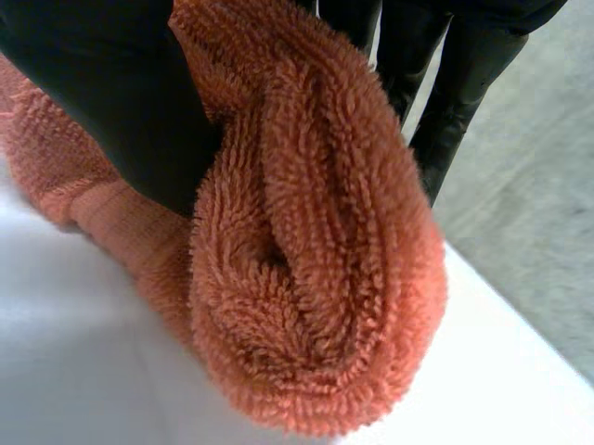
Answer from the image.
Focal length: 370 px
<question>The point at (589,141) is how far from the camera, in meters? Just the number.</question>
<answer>0.48</answer>
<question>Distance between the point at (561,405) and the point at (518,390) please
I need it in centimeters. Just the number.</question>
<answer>8</answer>
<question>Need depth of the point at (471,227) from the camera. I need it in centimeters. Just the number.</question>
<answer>56</answer>
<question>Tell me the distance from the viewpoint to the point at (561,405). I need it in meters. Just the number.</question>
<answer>0.30</answer>
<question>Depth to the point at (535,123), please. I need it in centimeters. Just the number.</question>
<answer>52</answer>
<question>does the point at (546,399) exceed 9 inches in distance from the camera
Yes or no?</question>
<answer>Yes</answer>
